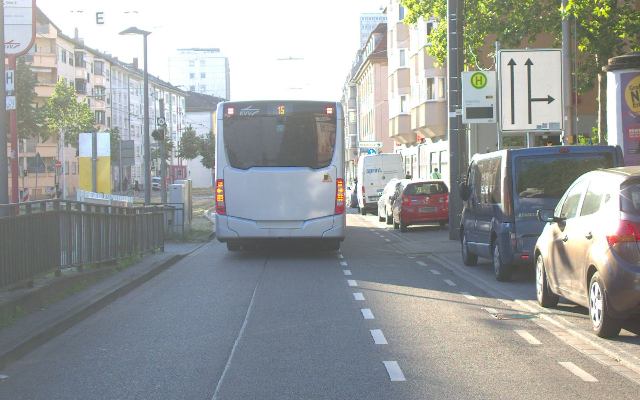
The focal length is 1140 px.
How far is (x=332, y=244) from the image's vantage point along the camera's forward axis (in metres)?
24.4

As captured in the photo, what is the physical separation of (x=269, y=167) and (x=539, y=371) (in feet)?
42.7

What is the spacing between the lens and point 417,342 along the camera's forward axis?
10867 millimetres

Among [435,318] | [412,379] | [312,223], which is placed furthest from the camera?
[312,223]

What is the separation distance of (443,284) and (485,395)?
8.90m

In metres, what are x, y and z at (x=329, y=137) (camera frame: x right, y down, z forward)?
(0.21, -1.09, 21.57)

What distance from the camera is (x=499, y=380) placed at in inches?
345

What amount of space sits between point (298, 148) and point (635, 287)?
11898mm

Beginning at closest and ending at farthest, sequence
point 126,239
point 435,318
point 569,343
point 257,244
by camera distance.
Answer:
point 569,343, point 435,318, point 126,239, point 257,244

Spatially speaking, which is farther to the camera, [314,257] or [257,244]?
[257,244]

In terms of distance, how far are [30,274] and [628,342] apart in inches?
243

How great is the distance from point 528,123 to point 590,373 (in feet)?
44.5

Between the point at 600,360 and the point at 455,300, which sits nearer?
the point at 600,360

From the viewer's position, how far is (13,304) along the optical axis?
11063 millimetres

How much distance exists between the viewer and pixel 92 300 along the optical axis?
13.5 metres

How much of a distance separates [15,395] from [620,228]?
5682mm

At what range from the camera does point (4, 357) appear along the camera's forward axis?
9.09 metres

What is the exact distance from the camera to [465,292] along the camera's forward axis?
52.0 ft

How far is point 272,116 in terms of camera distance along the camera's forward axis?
70.8 ft

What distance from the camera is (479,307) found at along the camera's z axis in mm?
13876

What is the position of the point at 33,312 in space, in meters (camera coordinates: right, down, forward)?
(-2.91, 1.18, 11.69)

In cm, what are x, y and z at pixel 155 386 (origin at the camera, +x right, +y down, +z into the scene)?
(-121, 141, 850)

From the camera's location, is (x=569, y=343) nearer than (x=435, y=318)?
Yes
